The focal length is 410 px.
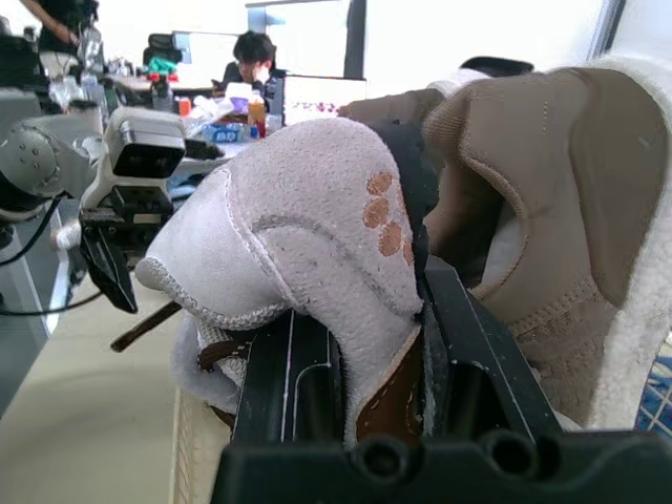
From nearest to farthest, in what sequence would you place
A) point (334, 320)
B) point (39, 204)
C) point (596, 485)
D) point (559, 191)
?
1. point (596, 485)
2. point (334, 320)
3. point (559, 191)
4. point (39, 204)

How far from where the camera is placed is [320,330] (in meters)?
0.067

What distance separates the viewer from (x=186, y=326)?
0.268 feet

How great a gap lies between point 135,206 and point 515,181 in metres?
0.241

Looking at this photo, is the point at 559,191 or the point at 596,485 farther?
the point at 559,191

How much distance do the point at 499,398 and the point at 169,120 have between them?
28.0 centimetres

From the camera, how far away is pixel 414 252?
0.079 meters

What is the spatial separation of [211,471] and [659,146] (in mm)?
362

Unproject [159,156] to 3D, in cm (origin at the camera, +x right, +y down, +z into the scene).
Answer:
(-11.6, -6.3, 27.2)

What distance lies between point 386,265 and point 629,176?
0.091m

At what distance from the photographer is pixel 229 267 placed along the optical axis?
0.215 feet

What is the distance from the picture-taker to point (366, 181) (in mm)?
68

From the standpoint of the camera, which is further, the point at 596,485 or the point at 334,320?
the point at 334,320

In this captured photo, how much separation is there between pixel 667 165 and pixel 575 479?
110mm

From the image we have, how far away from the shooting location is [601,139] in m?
0.115

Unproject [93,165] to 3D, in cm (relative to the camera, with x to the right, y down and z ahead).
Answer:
(-19.0, -6.8, 32.3)

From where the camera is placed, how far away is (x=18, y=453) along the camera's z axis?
1.109 feet

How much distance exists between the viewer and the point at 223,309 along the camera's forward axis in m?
0.069

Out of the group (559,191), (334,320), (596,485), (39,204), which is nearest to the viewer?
(596,485)

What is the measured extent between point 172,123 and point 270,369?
260mm

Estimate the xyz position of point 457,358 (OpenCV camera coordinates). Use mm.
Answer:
(19, 16, 62)

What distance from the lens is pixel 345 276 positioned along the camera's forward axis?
0.066m

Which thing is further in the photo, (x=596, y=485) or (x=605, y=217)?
(x=605, y=217)
